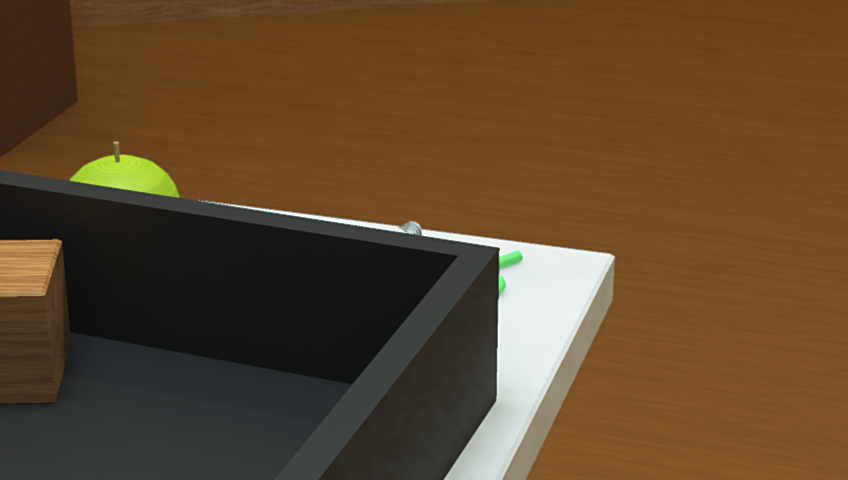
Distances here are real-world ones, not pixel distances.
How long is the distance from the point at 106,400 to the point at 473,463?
0.549 ft

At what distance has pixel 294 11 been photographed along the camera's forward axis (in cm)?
428.9

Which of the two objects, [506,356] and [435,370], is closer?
[435,370]

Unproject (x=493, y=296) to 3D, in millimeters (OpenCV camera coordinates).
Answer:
(30, 24, 783)

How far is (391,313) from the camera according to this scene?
2.613ft

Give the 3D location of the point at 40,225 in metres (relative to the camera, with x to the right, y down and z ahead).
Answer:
(-0.177, -0.007, 0.845)

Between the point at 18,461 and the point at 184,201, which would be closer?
the point at 18,461

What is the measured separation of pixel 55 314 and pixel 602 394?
1909mm

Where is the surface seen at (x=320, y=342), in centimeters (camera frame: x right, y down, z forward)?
(-4.6, 4.6, 81.6)

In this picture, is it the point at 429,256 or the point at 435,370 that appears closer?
the point at 435,370

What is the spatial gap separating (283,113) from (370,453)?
306.2 centimetres

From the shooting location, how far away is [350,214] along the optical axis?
3240mm

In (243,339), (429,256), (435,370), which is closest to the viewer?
(435,370)

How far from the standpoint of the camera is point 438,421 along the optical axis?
734 mm

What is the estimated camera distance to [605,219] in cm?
322.1

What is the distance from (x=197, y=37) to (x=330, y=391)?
3.388 metres

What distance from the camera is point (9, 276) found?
2.601 feet

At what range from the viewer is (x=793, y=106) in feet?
12.246

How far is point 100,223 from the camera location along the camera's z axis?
83.2 cm

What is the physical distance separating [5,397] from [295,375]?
128 mm

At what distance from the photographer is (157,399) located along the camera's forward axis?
80.7 centimetres

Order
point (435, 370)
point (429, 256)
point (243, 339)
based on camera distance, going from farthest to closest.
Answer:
point (243, 339), point (429, 256), point (435, 370)

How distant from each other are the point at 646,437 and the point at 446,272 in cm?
183.5
